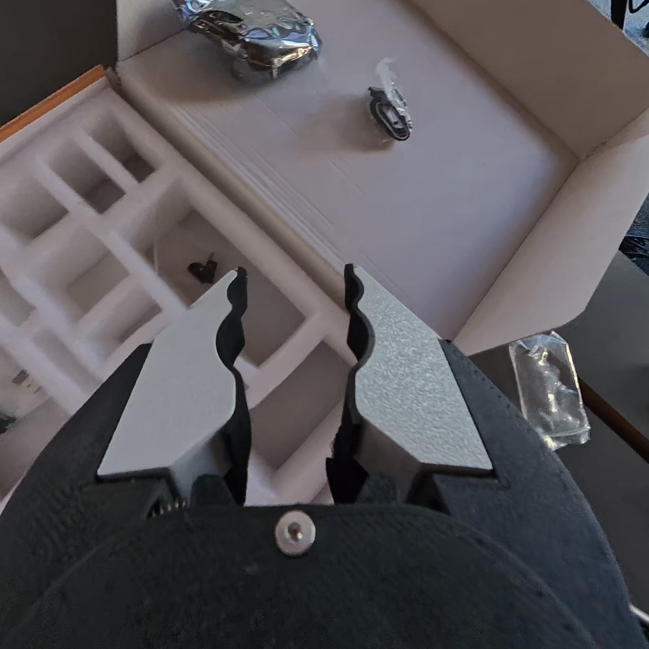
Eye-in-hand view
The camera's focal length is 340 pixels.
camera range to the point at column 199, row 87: 23.5 cm
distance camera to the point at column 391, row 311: 10.7 cm
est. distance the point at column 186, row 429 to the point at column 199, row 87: 27.0 cm
